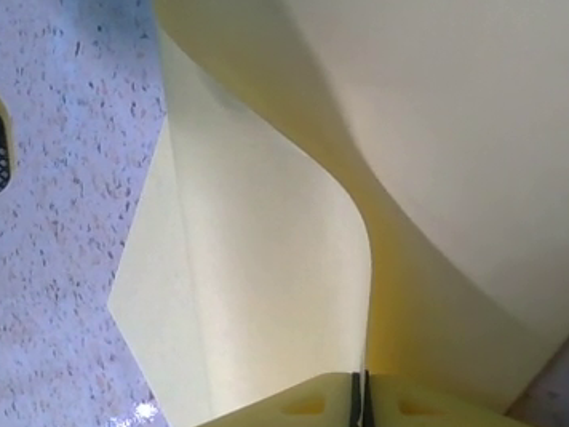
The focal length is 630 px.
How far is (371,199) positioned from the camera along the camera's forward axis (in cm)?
9.5

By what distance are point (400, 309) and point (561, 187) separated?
3.2 cm

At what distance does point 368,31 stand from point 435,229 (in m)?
0.031

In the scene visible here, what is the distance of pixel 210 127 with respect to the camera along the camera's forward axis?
0.126 meters

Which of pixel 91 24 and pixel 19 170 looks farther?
pixel 19 170

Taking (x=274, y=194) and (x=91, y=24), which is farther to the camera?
(x=91, y=24)

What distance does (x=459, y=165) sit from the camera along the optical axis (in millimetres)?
83

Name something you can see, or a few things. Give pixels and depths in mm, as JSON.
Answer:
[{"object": "sheet", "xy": [528, 24], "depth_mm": 72}]

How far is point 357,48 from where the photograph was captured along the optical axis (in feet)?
0.310

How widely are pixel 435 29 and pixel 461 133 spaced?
0.049ft

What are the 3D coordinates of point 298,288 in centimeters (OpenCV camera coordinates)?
(0.3, 1.3, 11.2)

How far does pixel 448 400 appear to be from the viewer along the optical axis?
3.07 inches

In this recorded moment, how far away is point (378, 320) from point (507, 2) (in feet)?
0.167

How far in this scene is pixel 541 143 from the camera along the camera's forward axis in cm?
7.3

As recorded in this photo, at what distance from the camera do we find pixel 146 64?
0.148m

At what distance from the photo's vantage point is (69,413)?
0.214 meters

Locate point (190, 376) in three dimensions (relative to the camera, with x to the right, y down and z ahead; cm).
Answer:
(-2.1, 3.7, 14.9)

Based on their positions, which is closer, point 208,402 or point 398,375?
point 398,375
